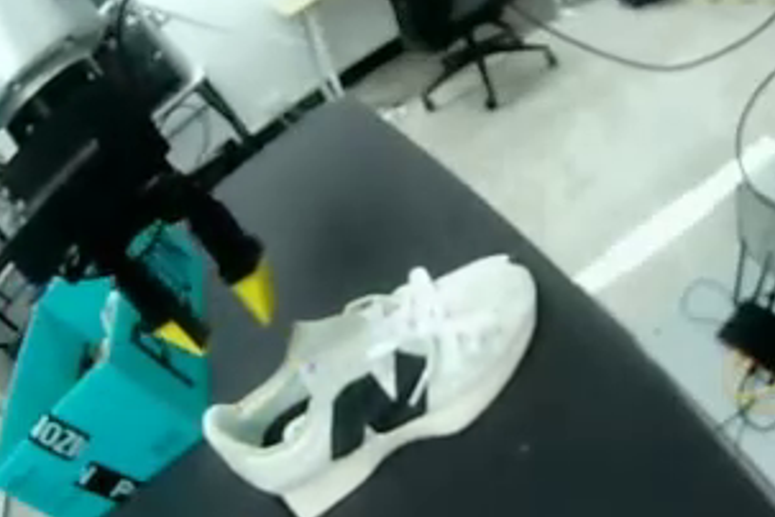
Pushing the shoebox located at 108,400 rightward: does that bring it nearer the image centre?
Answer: yes
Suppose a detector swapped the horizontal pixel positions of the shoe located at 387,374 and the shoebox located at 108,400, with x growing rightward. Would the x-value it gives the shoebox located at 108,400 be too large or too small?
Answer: too large
